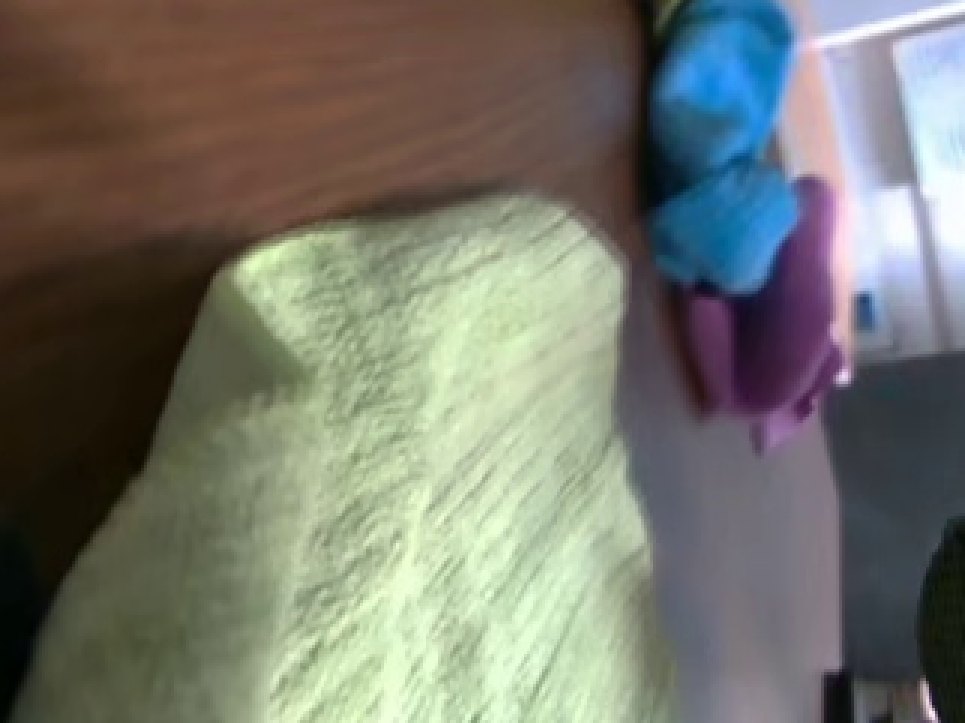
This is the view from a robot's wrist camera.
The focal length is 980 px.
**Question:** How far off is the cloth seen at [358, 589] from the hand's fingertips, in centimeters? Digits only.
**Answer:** 7.0

